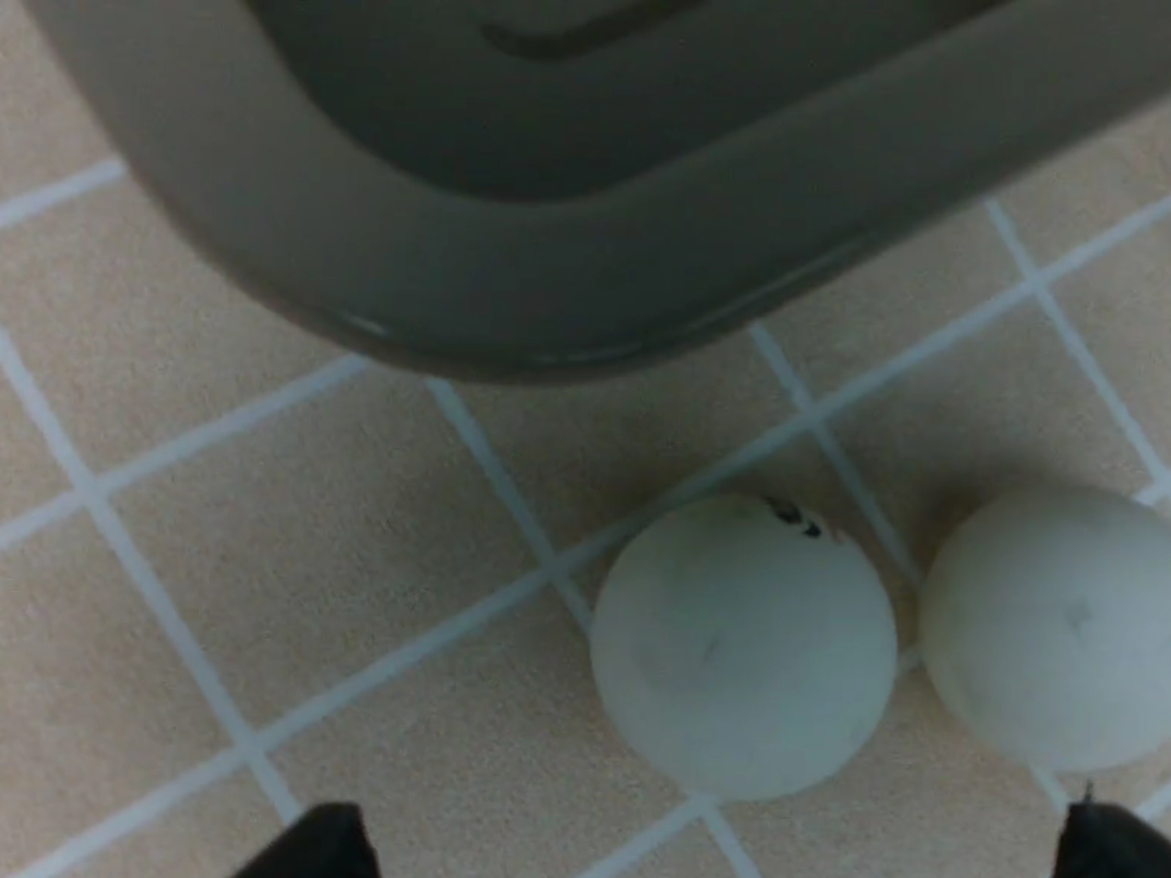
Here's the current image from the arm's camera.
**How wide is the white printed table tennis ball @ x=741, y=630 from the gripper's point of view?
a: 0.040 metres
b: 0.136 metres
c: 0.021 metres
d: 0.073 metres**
a

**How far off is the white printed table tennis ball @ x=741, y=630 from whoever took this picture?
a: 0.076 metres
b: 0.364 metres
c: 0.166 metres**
c

